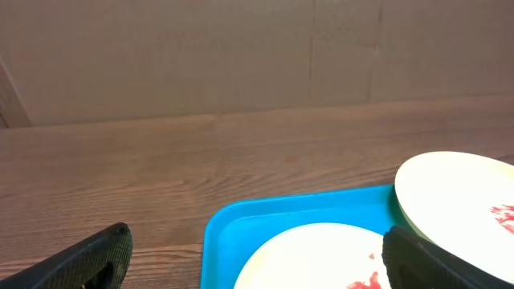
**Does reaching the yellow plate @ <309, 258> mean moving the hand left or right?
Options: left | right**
right

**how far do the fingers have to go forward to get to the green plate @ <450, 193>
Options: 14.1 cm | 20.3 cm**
20.3 cm

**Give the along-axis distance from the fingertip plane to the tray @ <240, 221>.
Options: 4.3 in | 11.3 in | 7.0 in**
7.0 in

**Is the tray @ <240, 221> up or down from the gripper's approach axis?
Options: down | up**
down

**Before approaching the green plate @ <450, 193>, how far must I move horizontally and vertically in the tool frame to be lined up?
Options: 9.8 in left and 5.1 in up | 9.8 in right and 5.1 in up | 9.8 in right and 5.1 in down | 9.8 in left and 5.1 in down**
9.8 in right and 5.1 in down

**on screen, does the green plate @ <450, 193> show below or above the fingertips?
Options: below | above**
above

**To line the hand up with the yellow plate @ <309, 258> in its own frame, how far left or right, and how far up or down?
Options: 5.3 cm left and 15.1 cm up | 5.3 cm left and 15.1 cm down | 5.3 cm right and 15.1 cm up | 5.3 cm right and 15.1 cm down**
5.3 cm right and 15.1 cm down

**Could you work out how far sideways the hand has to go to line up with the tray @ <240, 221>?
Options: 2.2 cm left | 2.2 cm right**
2.2 cm left

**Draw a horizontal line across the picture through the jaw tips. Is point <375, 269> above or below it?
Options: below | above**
below

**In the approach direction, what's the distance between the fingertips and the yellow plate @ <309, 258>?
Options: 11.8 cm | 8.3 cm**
11.8 cm

